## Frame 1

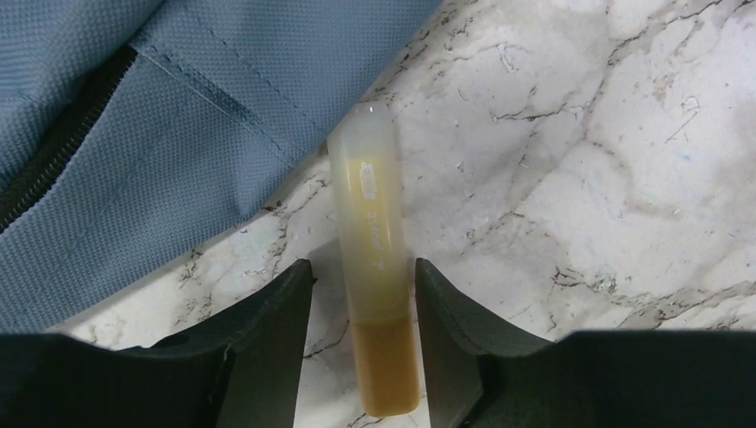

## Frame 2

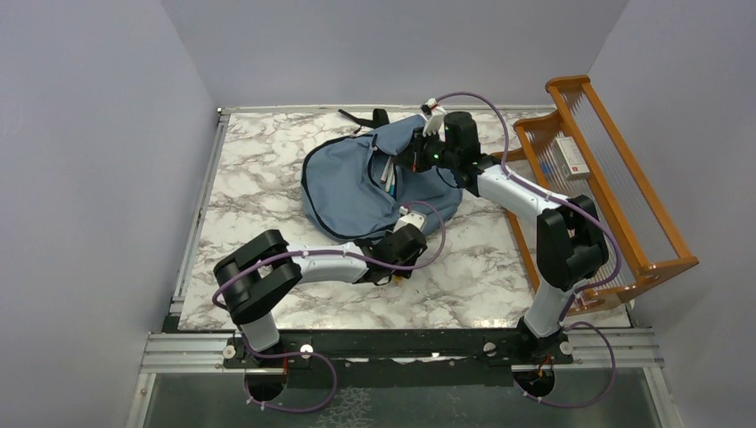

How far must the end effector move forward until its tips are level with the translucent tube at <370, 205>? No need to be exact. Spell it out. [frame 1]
one centimetre
